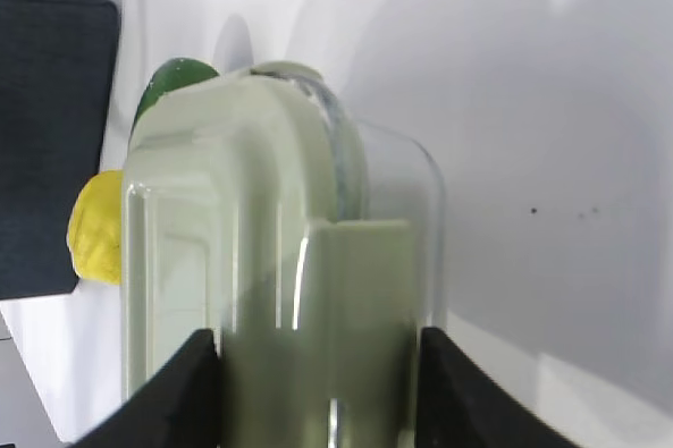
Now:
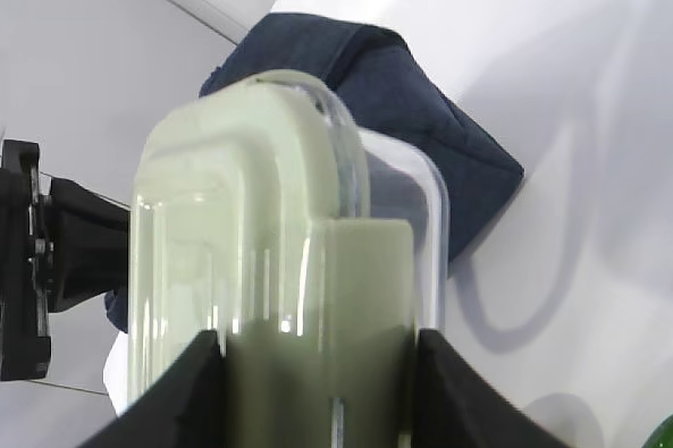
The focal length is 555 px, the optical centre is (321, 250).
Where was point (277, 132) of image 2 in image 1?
moved
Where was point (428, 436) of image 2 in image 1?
on the gripper
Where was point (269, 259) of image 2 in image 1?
moved
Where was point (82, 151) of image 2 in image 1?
out of view
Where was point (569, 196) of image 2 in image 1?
out of view
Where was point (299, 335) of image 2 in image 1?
moved
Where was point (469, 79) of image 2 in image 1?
out of view
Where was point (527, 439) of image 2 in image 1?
on the gripper
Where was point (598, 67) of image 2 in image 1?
out of view
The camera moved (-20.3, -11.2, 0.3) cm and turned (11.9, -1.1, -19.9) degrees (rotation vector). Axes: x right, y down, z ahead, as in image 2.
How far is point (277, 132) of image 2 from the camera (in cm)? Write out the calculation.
Same point in image 1: it moved, so can't triangulate
Depth ≈ 10.1 cm
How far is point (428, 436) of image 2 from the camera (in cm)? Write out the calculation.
Same point in image 1: it moves with the camera, so can't triangulate
Depth ≈ 10.1 cm
